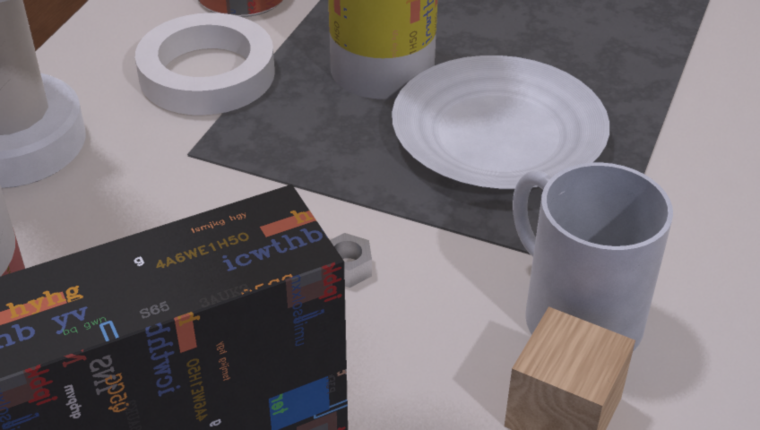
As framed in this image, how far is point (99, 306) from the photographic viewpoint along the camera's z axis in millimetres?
467

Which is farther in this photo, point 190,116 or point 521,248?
point 190,116

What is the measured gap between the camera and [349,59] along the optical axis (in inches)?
35.22

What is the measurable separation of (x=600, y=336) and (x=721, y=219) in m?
0.21

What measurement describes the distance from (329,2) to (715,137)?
32.4 cm

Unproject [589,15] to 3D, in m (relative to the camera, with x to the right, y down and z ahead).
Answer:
(0.189, -0.180, 1.004)

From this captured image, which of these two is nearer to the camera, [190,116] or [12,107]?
[12,107]

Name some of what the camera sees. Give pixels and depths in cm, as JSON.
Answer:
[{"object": "cube", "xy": [567, 375], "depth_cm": 63.2}]

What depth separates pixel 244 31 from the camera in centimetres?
93.8

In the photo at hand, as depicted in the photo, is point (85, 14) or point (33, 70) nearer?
point (33, 70)

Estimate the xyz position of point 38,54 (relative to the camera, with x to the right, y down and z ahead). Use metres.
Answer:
(-0.294, -0.138, 0.959)

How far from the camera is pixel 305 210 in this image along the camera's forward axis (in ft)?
1.68

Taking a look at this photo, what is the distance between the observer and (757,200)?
82.5 cm

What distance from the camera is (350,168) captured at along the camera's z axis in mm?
845

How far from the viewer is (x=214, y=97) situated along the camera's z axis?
883 millimetres

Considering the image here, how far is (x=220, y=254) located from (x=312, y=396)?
9.4 centimetres

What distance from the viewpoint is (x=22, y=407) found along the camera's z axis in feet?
1.49

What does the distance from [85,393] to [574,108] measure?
0.53 meters
